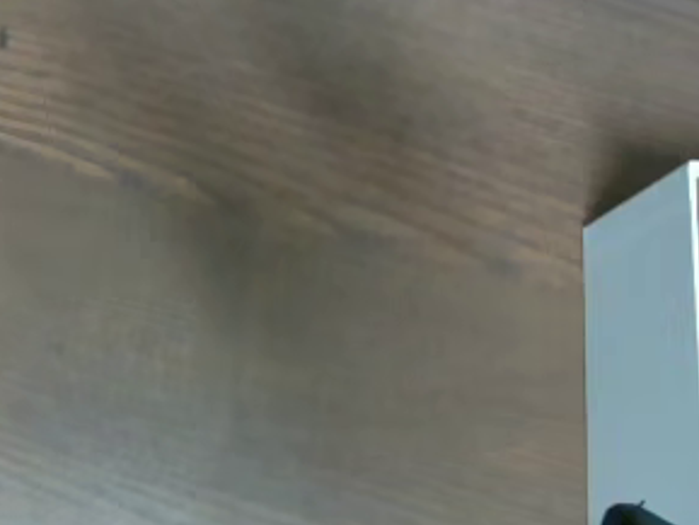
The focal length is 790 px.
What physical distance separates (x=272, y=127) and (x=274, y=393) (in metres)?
0.16

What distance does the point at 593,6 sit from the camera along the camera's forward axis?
54.3 cm

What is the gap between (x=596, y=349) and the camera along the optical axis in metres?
0.47

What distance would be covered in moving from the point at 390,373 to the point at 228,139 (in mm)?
166

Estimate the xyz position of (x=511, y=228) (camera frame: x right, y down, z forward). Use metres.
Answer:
(0.092, -0.020, 0.489)

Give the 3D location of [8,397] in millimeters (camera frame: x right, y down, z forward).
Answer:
(-185, 74, 402)

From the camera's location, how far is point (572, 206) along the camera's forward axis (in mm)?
501

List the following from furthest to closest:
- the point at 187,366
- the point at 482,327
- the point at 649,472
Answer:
1. the point at 482,327
2. the point at 187,366
3. the point at 649,472

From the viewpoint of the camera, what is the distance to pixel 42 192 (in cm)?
43.5

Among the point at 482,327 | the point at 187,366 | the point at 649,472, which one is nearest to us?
the point at 649,472

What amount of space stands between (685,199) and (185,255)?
0.25m

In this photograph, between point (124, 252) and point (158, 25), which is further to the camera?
point (158, 25)

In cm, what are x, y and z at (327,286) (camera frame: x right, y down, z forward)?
(-1.4, 1.4, 45.6)

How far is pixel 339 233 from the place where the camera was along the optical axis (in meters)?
0.47

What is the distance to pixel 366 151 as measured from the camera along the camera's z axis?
0.48 m

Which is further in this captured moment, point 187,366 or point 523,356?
point 523,356

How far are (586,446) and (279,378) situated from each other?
17.4 centimetres

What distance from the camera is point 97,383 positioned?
0.41 metres

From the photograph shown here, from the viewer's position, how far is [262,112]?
476mm

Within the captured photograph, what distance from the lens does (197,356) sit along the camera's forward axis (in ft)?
1.41

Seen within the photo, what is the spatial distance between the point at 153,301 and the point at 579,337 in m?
0.24

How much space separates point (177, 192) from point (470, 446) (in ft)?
0.71

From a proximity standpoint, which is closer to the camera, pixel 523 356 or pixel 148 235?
pixel 148 235
